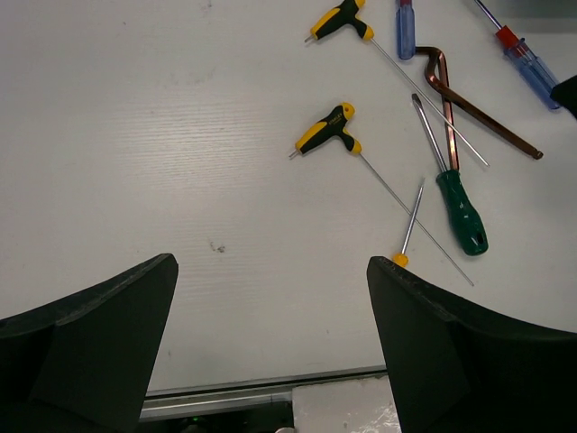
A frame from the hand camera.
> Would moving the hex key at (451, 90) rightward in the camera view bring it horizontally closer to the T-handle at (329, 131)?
No.
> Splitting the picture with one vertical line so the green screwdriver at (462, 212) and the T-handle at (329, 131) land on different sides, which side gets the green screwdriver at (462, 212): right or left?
Right.
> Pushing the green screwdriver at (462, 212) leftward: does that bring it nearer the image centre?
Yes.
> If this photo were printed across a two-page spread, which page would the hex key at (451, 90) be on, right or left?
Right.
